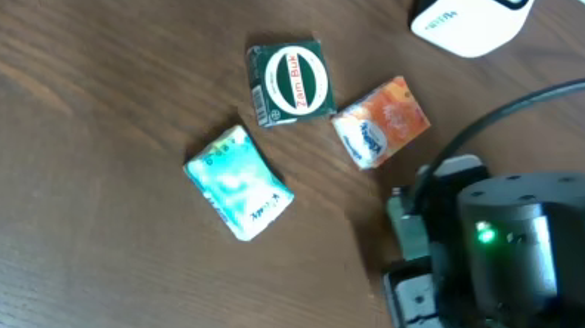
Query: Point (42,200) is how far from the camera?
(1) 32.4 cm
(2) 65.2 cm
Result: (1)
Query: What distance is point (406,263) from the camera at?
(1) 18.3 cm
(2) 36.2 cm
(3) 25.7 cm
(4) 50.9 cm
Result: (2)
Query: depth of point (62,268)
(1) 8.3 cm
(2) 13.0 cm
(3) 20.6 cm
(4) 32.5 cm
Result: (4)
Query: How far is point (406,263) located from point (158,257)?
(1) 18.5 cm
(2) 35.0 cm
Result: (1)
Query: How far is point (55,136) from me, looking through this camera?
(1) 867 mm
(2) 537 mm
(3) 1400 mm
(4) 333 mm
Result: (4)
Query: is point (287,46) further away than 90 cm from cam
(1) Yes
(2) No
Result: (2)
